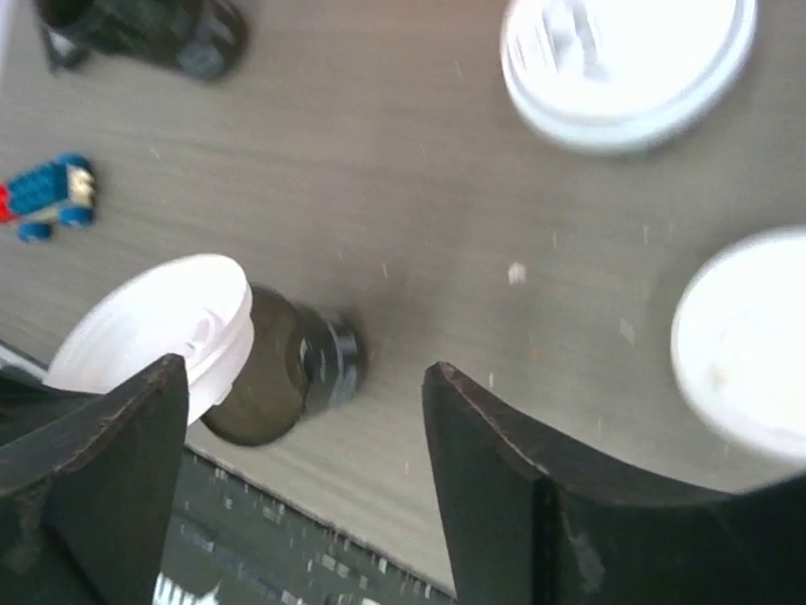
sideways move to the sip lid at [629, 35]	right 12.0 cm
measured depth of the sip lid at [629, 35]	22.0 cm
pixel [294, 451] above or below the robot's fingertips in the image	below
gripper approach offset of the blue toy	31.3 cm
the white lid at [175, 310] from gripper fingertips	9.8 cm
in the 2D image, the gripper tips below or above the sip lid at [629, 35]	below
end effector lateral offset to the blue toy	left 22.6 cm
